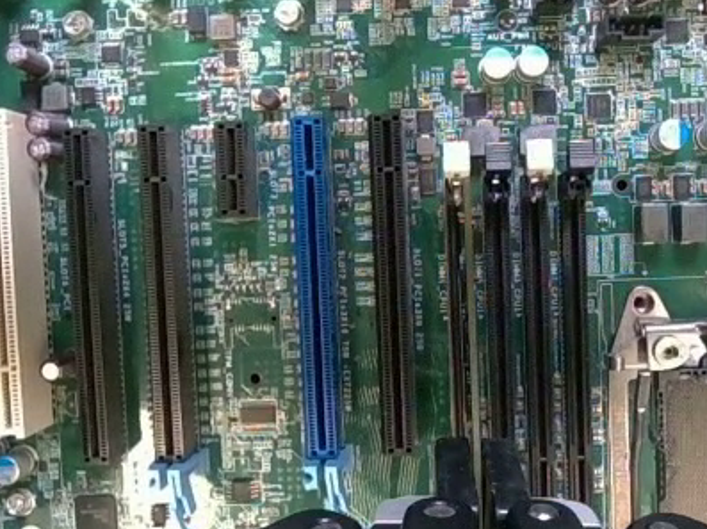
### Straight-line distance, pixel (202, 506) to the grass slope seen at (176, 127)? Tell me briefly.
No grass slope in view, so I can't say.

### Tell me the distance from the camera to pixel (412, 104). Tell me briefly.
The depth is 192 millimeters.

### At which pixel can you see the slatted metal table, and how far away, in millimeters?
This photo doesn't show any slatted metal table.

### Can the camera see the motherboard right now? Write 1 for yes and 0 for no.
1

